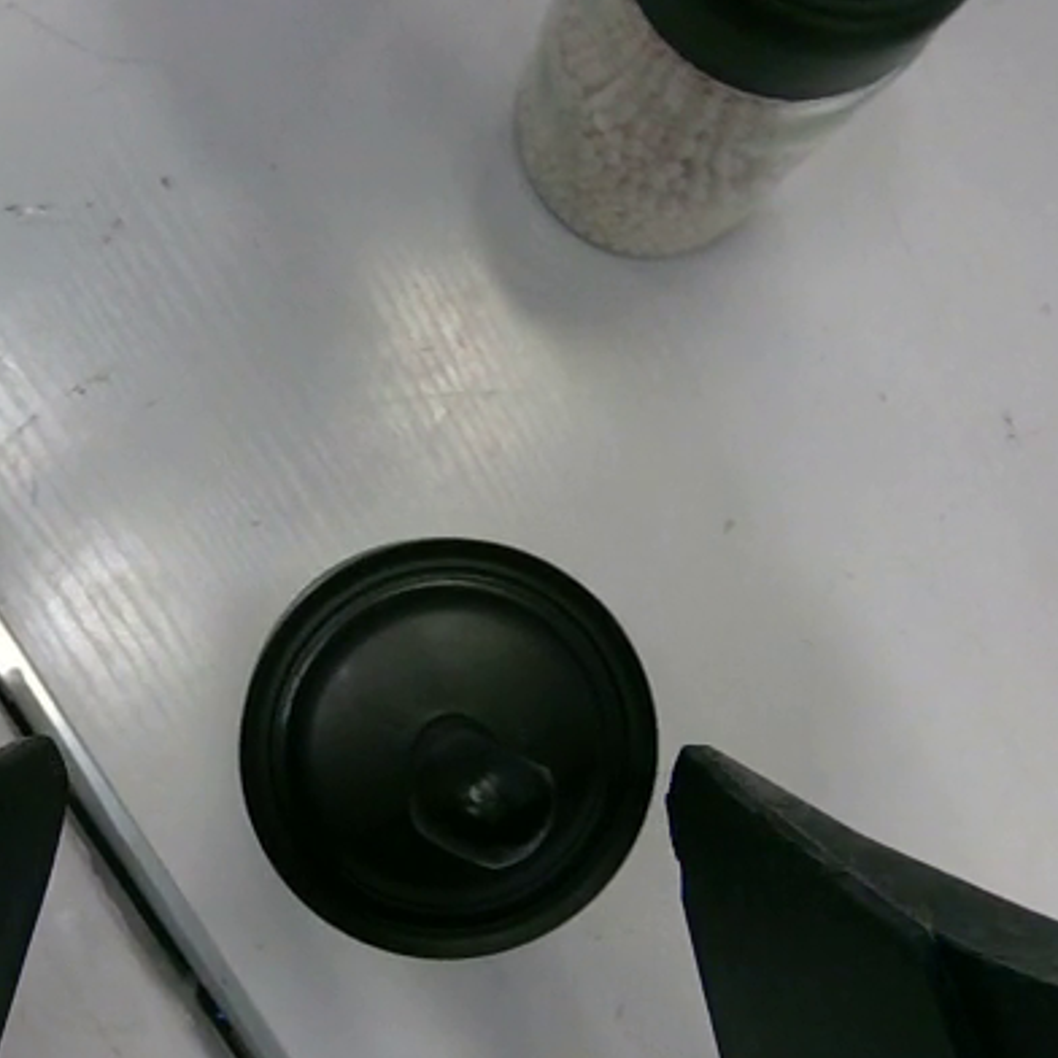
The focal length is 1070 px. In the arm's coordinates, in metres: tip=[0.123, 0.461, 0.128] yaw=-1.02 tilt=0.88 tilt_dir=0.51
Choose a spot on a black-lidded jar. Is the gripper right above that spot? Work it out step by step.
Black-lidded jar: at (449, 740)
Spot straight below the gripper: (361, 768)
Offset right in the picture ≈ 0.012 m
Offset up in the picture ≈ 0.006 m
Picture right, in the arm's axes = (cos(yaw), sin(yaw)) = (cos(-1.02), sin(-1.02)) = (0.523, -0.852)
Picture up, in the arm's axes = (-sin(yaw), cos(yaw)) = (0.852, 0.523)
Move = offset right * picture right + offset up * picture up = 0.012 * (0.523, -0.852) + 0.006 * (0.852, 0.523) = (0.011, -0.007) m
Target = tip + move = (0.123, 0.461) + (0.011, -0.007) = (0.134, 0.454) m
Distance to move = sqrt(0.011^2 + (-0.007)^2) = 0.013 m
Lined up (within 0.02 m)? 0.013 < 0.02, so yes
